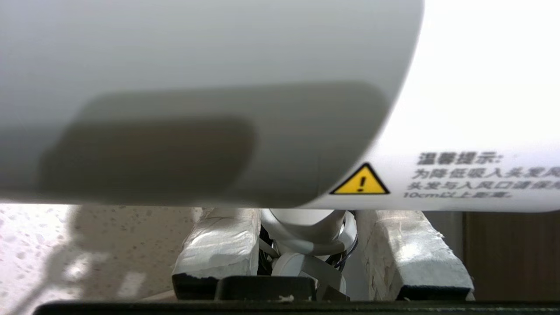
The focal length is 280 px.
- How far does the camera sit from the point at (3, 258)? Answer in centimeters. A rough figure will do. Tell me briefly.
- The estimated depth of the point at (3, 258) from the camera is 19 cm.
